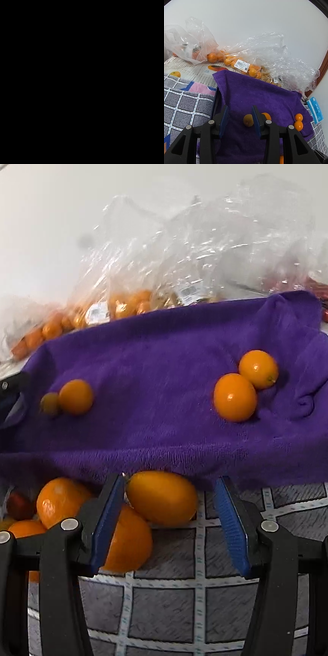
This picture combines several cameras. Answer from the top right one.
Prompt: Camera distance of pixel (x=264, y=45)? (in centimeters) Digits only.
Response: 29.3

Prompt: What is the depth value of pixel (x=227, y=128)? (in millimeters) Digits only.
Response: 118

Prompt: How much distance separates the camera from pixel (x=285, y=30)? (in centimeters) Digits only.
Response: 30.2

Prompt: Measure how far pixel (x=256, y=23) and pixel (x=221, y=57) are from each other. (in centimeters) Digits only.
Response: 23.3

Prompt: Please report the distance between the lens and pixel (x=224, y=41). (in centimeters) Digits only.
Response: 31.8

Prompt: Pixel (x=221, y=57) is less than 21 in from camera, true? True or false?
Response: True

